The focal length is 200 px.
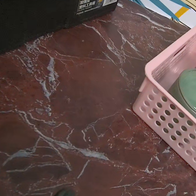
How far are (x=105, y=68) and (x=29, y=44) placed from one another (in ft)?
0.354

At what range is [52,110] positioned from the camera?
0.286 meters

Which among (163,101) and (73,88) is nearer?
(163,101)

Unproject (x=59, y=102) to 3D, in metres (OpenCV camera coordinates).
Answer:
(-0.045, 0.005, 0.293)

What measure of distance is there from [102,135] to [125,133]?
0.031 metres

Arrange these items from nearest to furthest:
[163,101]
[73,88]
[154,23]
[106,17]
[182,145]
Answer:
1. [163,101]
2. [182,145]
3. [73,88]
4. [106,17]
5. [154,23]

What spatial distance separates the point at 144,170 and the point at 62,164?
0.099 m

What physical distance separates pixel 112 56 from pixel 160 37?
148mm

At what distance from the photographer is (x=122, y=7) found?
45.4 cm

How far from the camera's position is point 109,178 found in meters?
0.254

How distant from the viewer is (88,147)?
0.269 meters

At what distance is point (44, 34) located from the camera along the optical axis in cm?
33.8

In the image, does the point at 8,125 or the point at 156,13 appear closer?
the point at 8,125

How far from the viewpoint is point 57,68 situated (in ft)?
1.057

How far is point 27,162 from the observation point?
0.820 feet

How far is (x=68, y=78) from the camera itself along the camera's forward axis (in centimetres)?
31.7

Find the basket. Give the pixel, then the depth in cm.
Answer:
(192, 149), 25.6 cm

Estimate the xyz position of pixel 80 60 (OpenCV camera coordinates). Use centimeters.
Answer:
(-2.5, -5.5, 33.9)
